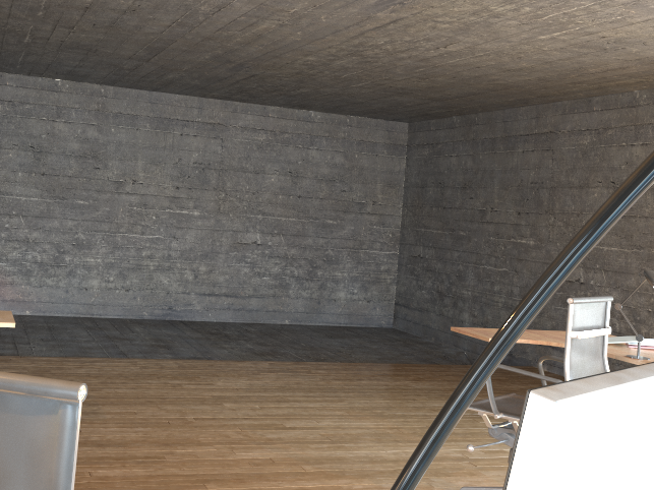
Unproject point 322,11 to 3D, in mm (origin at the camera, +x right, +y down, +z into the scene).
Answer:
(-25, -1433, 5427)

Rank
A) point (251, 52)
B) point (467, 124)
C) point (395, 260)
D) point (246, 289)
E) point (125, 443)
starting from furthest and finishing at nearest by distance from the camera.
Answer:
1. point (395, 260)
2. point (246, 289)
3. point (467, 124)
4. point (251, 52)
5. point (125, 443)

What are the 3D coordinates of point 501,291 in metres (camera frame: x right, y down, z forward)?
(1.77, 0.46, 9.20)

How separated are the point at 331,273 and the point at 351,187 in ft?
3.59

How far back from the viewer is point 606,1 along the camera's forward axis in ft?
15.4

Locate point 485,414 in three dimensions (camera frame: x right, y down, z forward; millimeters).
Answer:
(695, 739, 4026)

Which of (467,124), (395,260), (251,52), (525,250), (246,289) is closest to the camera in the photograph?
(251,52)

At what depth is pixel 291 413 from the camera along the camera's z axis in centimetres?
578

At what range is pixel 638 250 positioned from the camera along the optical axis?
740 cm

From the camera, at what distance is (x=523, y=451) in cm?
87

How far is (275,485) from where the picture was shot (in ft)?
14.0

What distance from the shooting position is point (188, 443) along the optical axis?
484 cm

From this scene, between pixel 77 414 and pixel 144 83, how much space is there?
8.62 m

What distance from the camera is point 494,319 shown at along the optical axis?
9.29 m

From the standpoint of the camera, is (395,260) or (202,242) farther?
(395,260)

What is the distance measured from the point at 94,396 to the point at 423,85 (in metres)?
4.13

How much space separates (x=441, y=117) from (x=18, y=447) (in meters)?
9.51

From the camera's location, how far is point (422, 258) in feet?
35.4

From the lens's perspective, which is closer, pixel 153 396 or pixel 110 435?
pixel 110 435

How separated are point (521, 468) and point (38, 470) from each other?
2.36 ft

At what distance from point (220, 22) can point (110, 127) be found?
14.2 ft

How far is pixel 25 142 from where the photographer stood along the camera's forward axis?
9.62m

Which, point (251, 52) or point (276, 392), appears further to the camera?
point (251, 52)
